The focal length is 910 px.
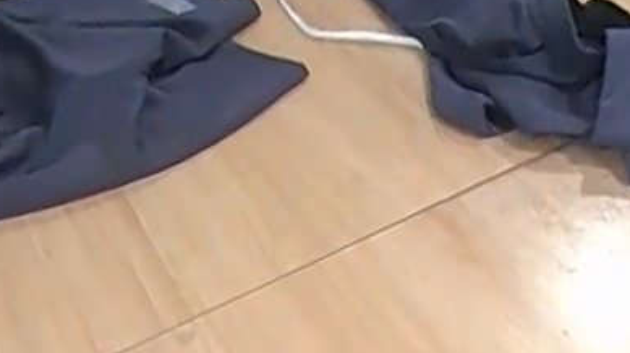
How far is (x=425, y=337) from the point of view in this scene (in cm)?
62.9

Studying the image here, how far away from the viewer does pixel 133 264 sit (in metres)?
0.714

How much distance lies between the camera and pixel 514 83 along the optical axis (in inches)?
31.33

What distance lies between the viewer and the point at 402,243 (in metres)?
0.703

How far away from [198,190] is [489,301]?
0.264 meters

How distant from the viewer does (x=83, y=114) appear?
81.8 cm

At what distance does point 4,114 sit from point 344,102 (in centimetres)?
29.3

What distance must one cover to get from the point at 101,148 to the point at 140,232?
85mm

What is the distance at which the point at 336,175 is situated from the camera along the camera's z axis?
2.524 feet

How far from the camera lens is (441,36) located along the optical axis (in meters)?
0.859

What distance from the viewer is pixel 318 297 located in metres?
0.676

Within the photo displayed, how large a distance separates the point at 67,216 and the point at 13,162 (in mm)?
69

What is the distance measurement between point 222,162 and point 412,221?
178 mm

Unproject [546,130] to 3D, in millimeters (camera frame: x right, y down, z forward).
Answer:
(201, -40, 769)

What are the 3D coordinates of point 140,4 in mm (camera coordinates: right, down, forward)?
(-178, -179, 976)

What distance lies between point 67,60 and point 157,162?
5.97 inches

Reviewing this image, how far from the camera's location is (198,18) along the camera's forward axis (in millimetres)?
907

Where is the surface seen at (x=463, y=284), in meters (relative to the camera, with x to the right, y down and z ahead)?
(0.110, 0.080, 0.666)
